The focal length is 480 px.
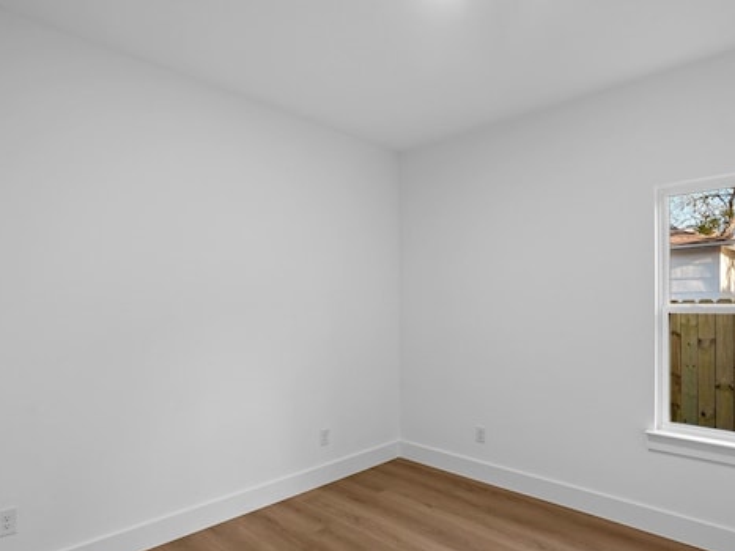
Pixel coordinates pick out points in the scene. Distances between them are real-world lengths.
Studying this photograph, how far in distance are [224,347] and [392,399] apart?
5.48ft

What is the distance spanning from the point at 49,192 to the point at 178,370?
3.60 ft

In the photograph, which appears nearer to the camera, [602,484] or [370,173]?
[602,484]

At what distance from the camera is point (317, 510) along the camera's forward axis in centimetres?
299

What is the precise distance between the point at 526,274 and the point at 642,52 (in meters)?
1.42

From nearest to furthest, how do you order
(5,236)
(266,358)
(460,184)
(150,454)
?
(5,236), (150,454), (266,358), (460,184)

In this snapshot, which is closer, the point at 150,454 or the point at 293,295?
the point at 150,454

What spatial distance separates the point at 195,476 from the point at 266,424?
536 mm

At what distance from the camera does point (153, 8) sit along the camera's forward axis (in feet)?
7.41

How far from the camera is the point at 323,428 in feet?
11.4

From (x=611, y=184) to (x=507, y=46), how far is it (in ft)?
3.53

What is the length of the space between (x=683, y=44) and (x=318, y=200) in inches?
91.0

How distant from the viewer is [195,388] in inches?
110

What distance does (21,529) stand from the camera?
7.04 feet

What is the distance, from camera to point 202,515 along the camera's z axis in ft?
9.01

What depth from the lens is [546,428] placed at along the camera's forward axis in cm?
317

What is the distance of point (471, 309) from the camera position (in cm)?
363

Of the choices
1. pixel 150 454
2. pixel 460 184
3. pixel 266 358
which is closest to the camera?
pixel 150 454

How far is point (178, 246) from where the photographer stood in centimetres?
277

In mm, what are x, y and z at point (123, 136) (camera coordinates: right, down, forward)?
(-1278, -726, 2587)

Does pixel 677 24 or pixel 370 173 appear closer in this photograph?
pixel 677 24

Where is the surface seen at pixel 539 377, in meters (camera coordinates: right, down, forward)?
(1.16, 0.69, 3.22)

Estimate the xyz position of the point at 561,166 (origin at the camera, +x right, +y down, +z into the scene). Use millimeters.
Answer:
(1268, -710, 3189)
